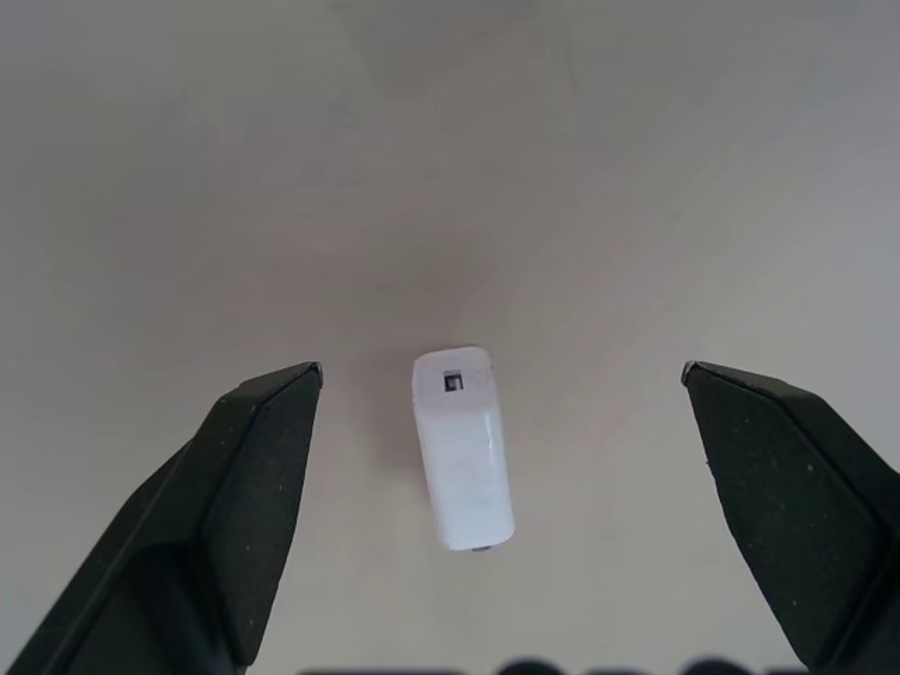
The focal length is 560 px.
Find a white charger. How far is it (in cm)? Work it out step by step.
Location: (464, 446)
Endpoints: (447, 349), (478, 549)
Apparent span = sqrt((478 - 447)**2 + (549 - 349)**2) = 202 px
Real span ~ 5.5 cm
Depth = focal length * real span / apparent span = 560 * 5.5 / 202 = 15.2 cm
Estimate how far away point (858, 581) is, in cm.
6.1
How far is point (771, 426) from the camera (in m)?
0.076
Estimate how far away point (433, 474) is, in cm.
14.4
